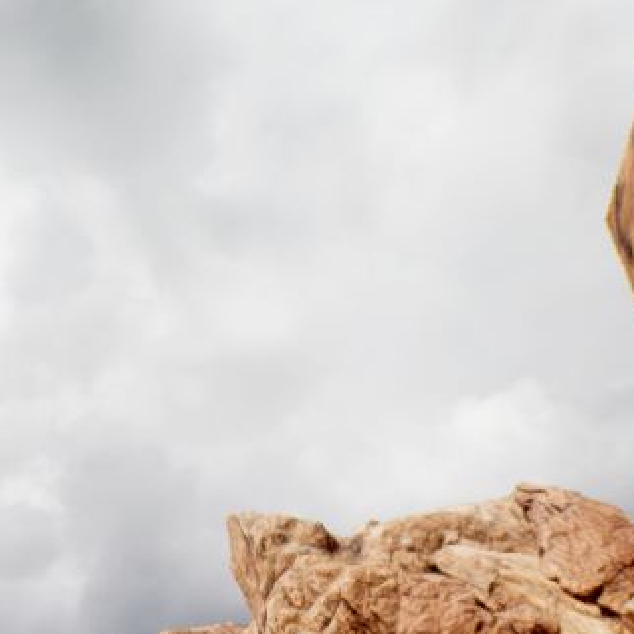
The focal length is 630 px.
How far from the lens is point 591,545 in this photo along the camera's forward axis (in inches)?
2746

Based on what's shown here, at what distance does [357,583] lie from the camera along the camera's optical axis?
5988cm

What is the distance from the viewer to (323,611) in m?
60.4

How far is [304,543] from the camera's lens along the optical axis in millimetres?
71121

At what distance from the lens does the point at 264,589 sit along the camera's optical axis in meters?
68.0

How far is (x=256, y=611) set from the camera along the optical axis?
244ft

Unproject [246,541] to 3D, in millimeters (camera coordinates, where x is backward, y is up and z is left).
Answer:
(-74670, -27192, 9009)

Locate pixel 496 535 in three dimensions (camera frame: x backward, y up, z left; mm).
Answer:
(-76481, -25572, -19874)

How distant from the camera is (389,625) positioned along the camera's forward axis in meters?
58.1

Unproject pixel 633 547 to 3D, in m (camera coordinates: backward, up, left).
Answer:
(-69.82, -23.88, -31.40)

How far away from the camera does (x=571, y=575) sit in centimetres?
6659

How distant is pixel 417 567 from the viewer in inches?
2758

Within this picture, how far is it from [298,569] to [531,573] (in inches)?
944
